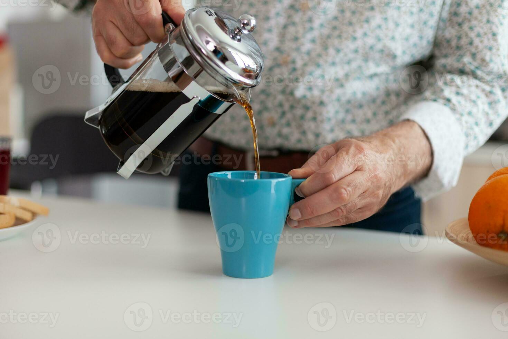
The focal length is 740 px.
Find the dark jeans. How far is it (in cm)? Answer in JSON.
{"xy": [383, 220], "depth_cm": 104.9}
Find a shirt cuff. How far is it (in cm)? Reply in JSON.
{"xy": [440, 145], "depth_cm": 90.1}
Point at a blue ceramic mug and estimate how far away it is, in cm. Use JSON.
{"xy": [249, 218], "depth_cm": 71.4}
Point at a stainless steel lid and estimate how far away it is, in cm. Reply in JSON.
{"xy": [224, 45], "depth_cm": 68.8}
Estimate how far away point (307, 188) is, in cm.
73.9
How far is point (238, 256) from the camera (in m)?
0.731
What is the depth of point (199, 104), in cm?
73.4
